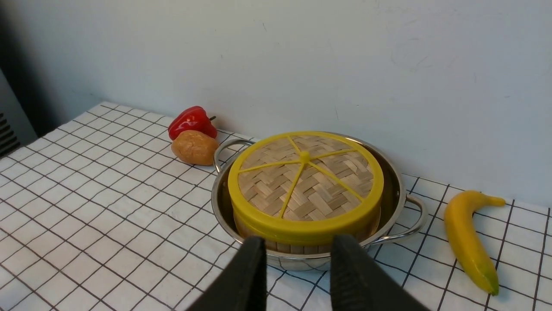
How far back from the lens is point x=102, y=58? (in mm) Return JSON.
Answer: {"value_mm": 914}
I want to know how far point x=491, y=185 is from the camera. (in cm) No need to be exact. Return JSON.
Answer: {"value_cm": 62}
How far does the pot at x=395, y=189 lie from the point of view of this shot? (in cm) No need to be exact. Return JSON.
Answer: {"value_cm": 56}
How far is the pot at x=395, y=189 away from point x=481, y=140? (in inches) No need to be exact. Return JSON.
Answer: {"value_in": 6}
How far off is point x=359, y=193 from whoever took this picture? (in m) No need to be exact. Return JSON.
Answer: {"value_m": 0.52}
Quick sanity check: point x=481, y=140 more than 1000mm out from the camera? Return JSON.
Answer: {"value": false}
